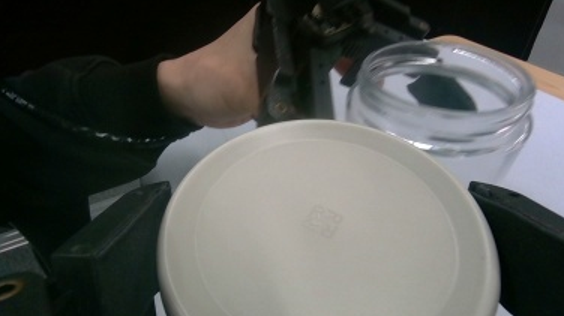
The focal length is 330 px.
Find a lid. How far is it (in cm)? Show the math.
Location: (329, 241)
Opposite edges: (159, 238), (491, 238)
Span in the image = 491 - 159 = 332 px
True span ~ 7.6 cm
Distance from the camera = focal length * true span / span in the image = 330 * 7.6 / 332 = 7.6 cm
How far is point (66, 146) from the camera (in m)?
0.246
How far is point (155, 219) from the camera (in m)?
0.080
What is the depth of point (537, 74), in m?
0.473
